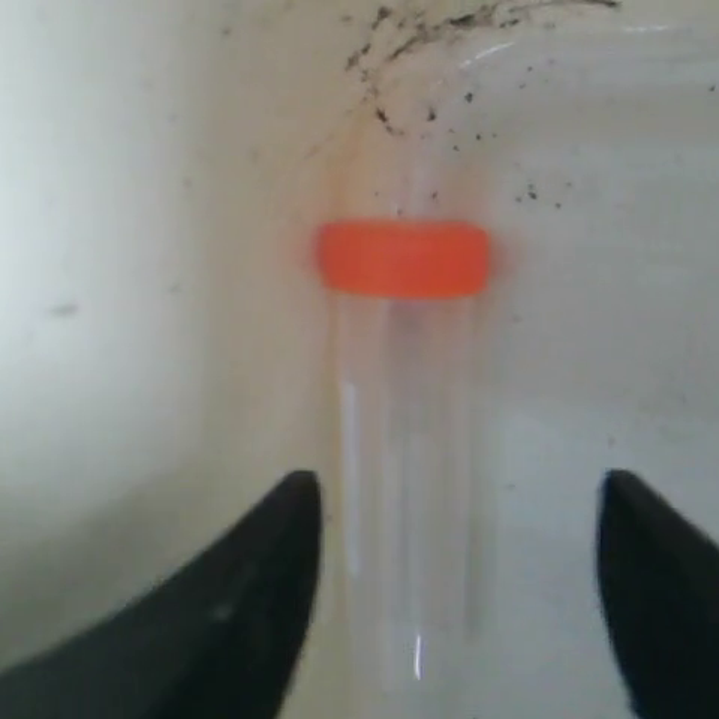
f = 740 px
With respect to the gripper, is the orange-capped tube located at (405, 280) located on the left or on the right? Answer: left
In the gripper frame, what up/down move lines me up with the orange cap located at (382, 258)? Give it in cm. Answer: up: 3.5
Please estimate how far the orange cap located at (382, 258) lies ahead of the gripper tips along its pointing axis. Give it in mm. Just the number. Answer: 35
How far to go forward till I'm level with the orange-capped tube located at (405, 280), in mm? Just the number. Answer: 34
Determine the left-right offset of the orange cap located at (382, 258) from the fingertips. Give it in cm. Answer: left: 1.5
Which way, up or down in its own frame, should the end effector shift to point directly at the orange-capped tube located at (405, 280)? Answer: up
